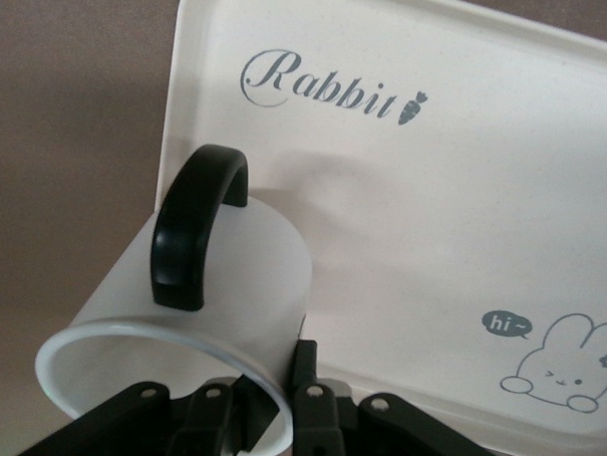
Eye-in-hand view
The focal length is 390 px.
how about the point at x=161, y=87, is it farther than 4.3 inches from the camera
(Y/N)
Y
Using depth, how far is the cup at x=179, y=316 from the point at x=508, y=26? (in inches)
6.8
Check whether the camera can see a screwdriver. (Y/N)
N
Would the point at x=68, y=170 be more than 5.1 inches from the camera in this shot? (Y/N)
Y
